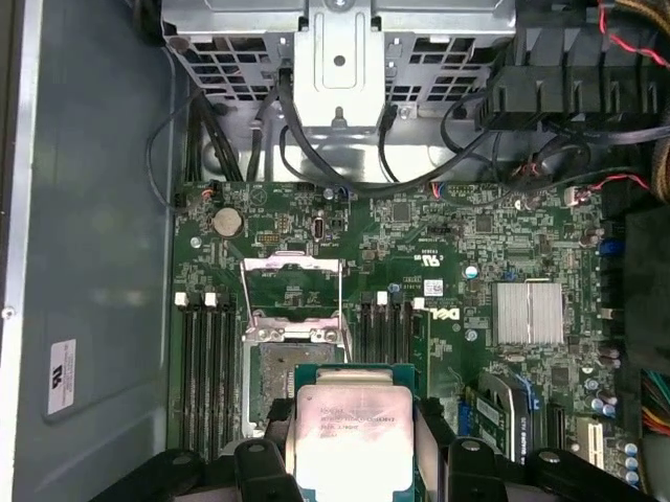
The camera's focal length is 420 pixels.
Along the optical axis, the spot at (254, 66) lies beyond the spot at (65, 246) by 3.2 inches.
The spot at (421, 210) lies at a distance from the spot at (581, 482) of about 8.6 inches.
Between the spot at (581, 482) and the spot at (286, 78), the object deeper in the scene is the spot at (286, 78).
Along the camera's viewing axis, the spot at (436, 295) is 11.4 inches out.
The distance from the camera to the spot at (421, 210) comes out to 11.6 inches.
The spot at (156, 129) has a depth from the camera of 10.7 inches.
